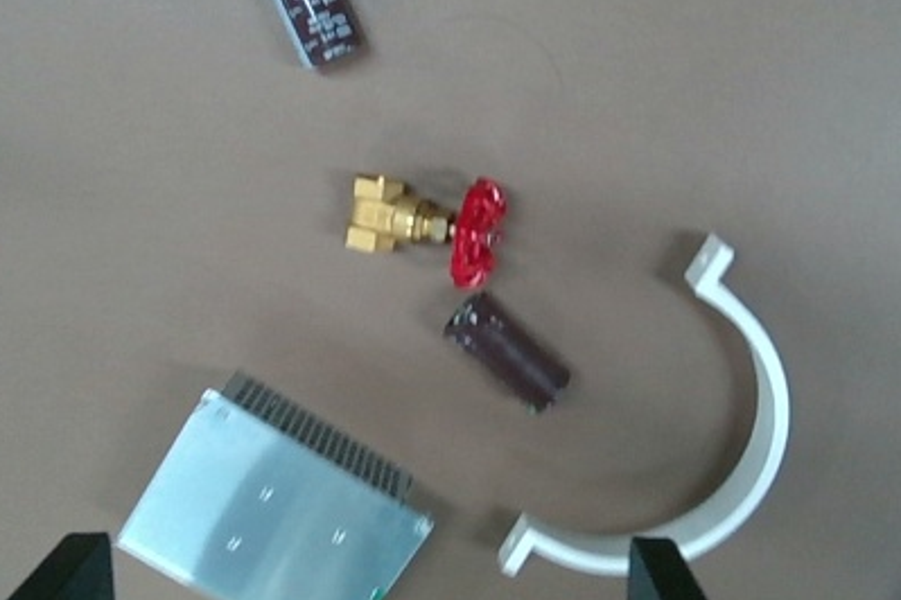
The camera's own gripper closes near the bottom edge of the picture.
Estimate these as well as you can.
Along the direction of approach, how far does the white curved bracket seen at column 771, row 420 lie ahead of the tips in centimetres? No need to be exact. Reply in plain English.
About 26 centimetres.
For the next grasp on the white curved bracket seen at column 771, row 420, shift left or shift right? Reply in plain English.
Confirmed: right.
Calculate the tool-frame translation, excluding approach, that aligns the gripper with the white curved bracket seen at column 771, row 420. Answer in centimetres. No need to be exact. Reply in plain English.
Shift 18 centimetres right and 4 centimetres down.
